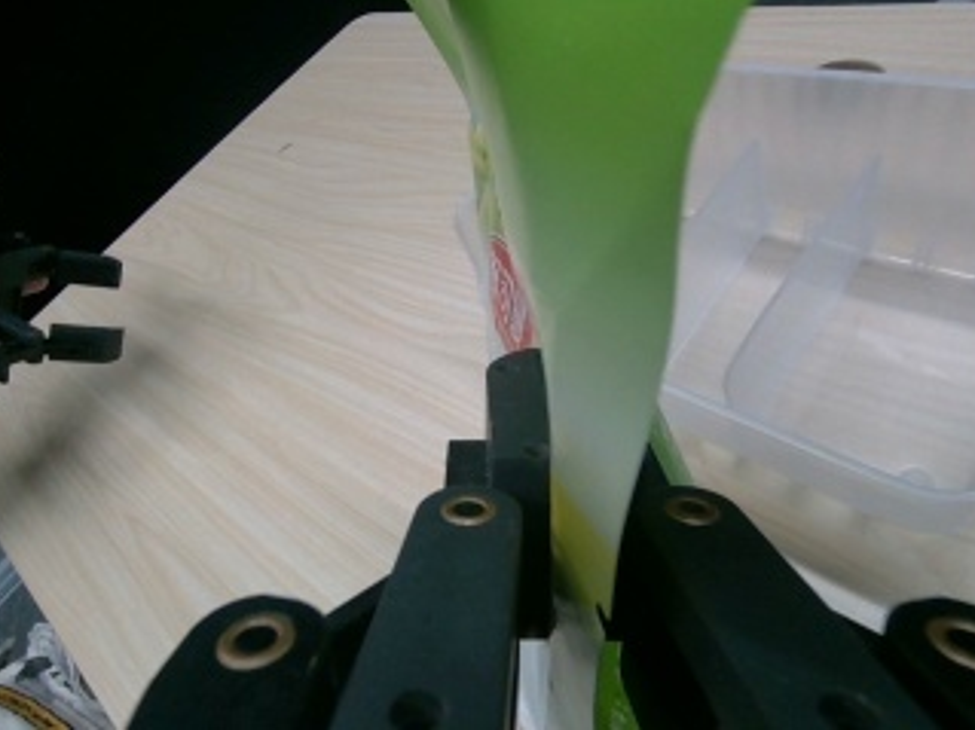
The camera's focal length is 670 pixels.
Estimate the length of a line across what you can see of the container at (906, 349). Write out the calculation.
Actual size ≈ 16.5 cm
Opposite edges: (883, 511), (916, 79)
Size in pixels = √((916 - 883)² + (511 - 79)²) = 433 px
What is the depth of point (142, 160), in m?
1.172
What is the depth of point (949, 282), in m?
0.298
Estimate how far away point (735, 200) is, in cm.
31.5
